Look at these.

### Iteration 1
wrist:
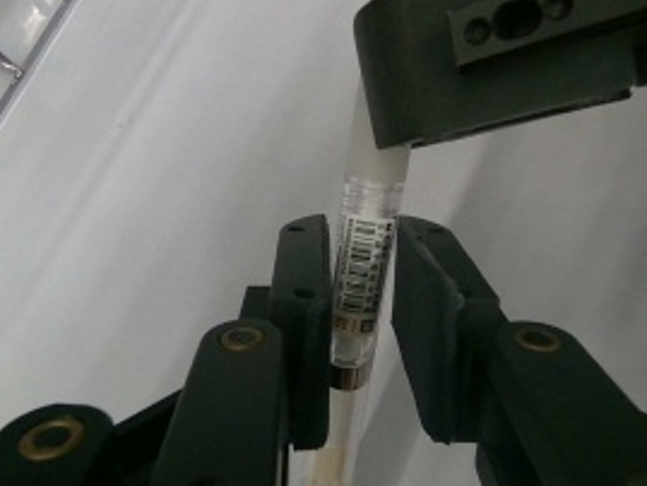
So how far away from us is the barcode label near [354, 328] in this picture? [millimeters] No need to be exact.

92 mm


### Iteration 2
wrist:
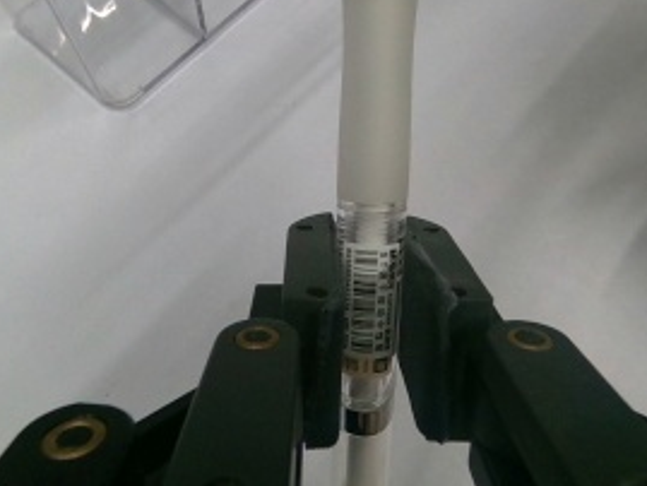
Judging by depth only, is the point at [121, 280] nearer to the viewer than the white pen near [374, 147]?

no

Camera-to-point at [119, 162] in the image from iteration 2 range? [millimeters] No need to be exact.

177 mm

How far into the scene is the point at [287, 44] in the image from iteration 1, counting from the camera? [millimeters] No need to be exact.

176 mm

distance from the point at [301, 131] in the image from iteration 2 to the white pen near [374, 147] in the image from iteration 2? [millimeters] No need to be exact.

105 mm

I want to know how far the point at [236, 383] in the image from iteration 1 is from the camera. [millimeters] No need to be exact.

64 mm

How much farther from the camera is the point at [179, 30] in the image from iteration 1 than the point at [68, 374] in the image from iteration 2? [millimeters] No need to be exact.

25 mm

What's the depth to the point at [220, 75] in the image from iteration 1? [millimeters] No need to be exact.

174 mm

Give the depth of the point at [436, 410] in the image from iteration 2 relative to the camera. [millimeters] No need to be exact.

85 mm

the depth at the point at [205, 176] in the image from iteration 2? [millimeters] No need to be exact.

178 mm

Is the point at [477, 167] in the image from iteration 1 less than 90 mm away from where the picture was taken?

no

